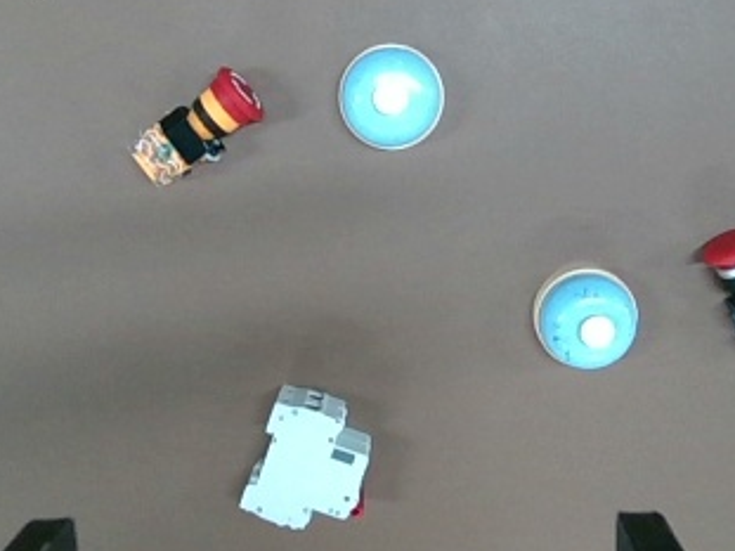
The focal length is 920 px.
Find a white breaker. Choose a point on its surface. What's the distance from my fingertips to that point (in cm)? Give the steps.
Where the fingertips would meet: at (347, 533), depth ≈ 16.4 cm
White breaker: at (303, 462), depth ≈ 55.8 cm
Ahead = object depth - fingertip depth = 55.8 - 16.4 = 39.4 cm
Right of the fingertips ≈ -5.2 cm
Down from the fingertips ≈ 10.0 cm
Straight-line distance = √(ahead² + right² + down²) = √(39.4² + (-5.2)² + 10.0²) = 41.0 cm
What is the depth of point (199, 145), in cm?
54.0
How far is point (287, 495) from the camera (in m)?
0.560
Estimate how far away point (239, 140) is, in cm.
56.9
